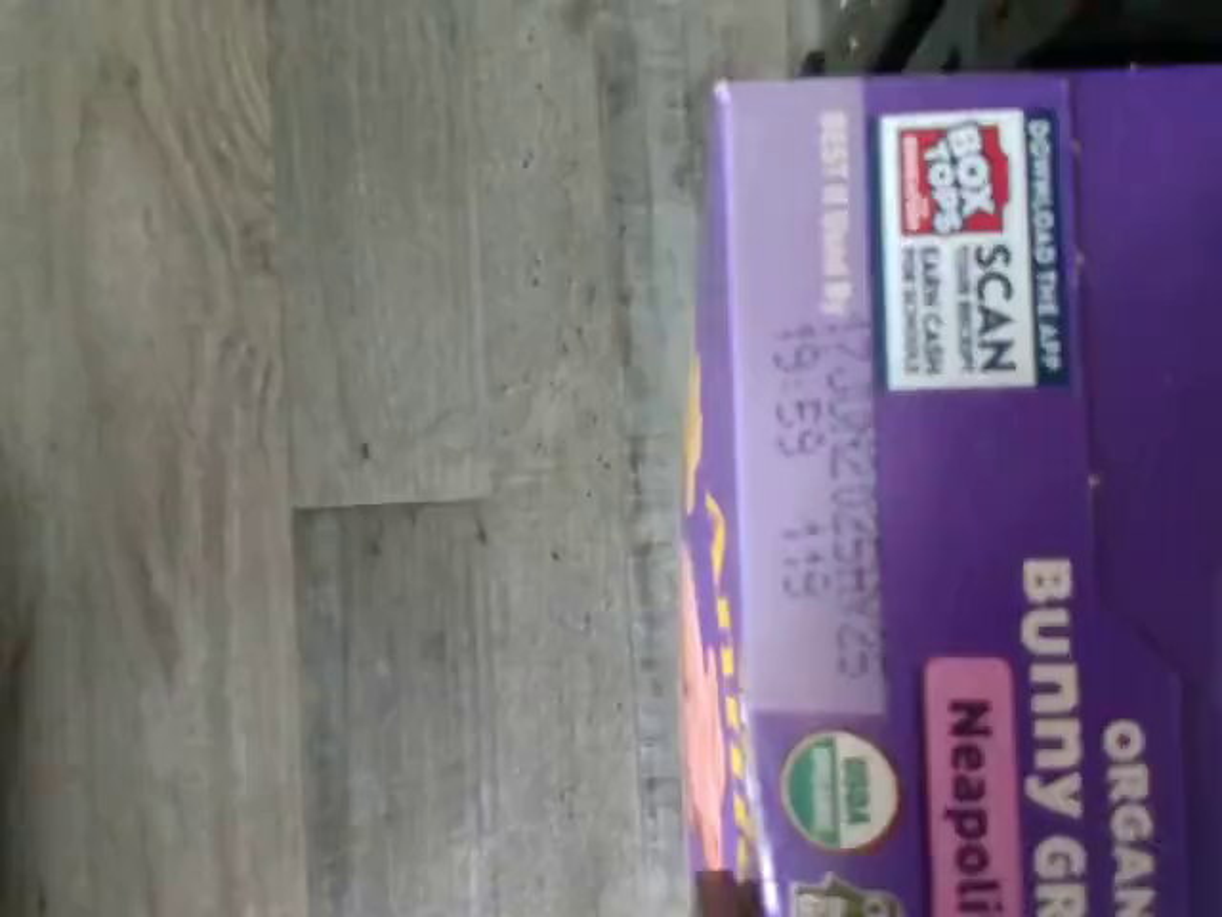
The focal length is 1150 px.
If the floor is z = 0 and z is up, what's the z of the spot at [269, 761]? It's 0.00 m up.
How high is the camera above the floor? The camera is at 0.50 m.
